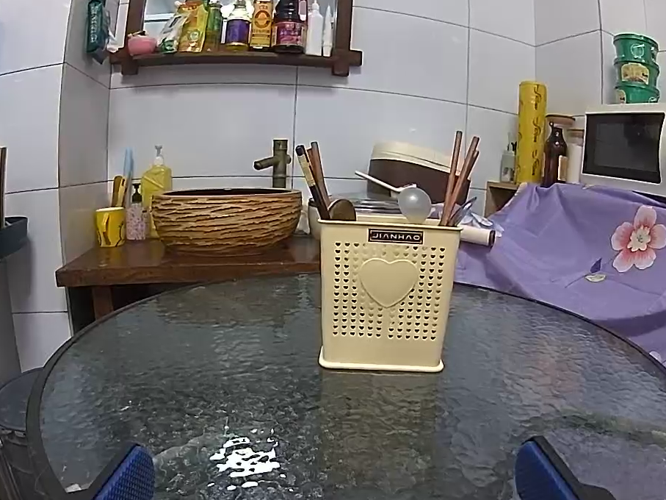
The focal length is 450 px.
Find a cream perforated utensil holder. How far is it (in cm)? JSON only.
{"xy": [388, 273], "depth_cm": 44.4}
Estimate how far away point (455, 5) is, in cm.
129.7
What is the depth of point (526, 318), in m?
0.671
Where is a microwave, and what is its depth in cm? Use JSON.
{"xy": [649, 148], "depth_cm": 88.5}
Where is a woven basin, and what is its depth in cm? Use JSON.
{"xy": [208, 220], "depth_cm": 95.8}
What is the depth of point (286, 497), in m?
0.284
